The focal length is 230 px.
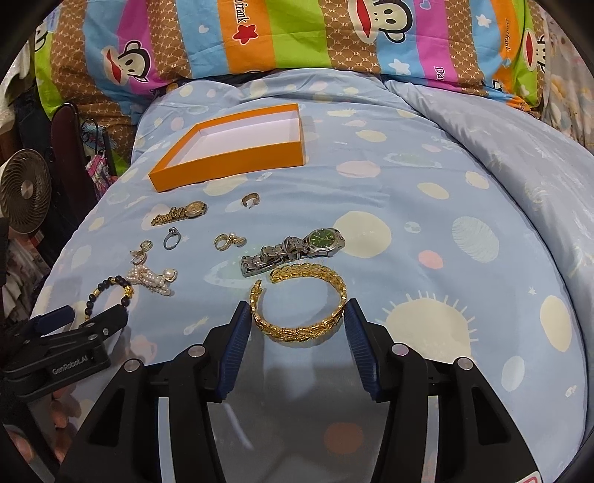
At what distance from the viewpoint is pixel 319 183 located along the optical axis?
221mm

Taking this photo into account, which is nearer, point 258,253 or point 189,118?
point 258,253

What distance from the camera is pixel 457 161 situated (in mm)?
240

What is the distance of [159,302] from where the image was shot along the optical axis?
0.152 metres

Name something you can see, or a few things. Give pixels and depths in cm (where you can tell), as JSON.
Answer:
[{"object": "orange box", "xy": [237, 159], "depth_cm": 24.3}, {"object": "gold leaf bangle", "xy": [300, 308]}]

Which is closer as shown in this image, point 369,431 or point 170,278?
point 369,431

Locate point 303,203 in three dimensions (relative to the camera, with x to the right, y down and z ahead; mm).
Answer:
(5, -42, 203)

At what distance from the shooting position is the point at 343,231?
175 millimetres

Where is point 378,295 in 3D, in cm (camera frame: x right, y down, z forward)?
(5.0, 2.8, 13.7)

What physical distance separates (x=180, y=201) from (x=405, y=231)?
9.37 inches

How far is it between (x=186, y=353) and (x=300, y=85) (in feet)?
2.020

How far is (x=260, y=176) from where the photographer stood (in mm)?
243

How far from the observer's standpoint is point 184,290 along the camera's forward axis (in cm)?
15.8

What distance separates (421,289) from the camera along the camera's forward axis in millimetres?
133

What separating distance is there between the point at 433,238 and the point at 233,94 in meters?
0.603

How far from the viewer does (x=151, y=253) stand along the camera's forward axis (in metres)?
0.192

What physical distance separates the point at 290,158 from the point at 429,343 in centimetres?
22.5

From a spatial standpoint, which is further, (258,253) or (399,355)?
(258,253)
